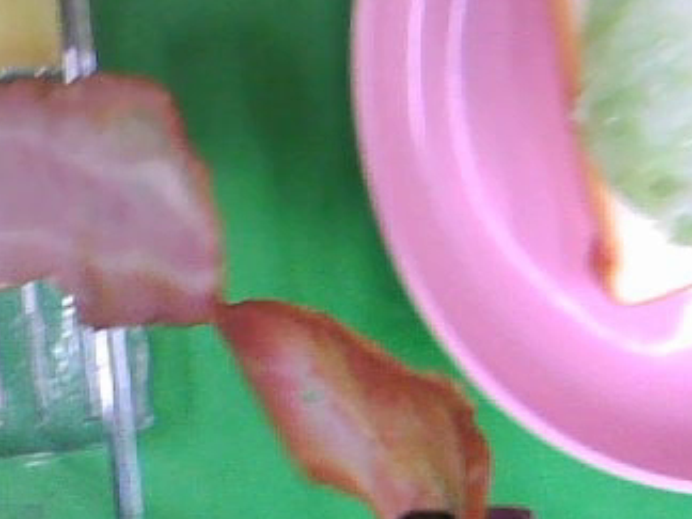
1. Say the depth of the point at (511, 490). In cm, please. Tell me briefly.
Roughly 28.1 cm from the viewpoint.
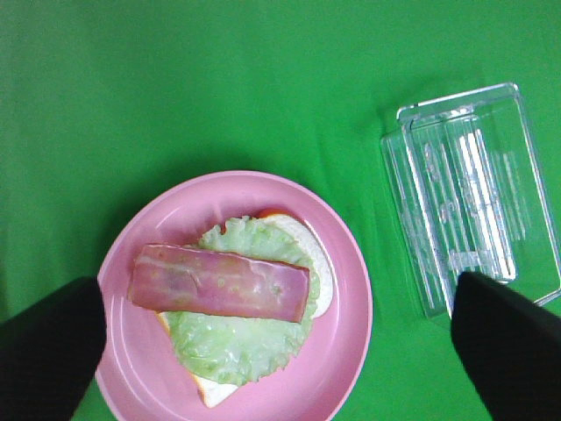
2. Say the depth of the point at (372, 358). In cm, please. Tell me briefly.
Roughly 37.7 cm from the viewpoint.
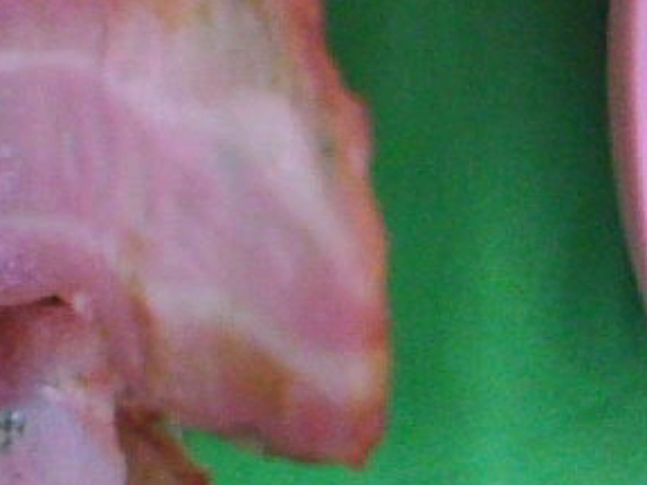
3. Say the depth of the point at (223, 416). In cm, please. Tell me briefly.
Roughly 9.3 cm from the viewpoint.
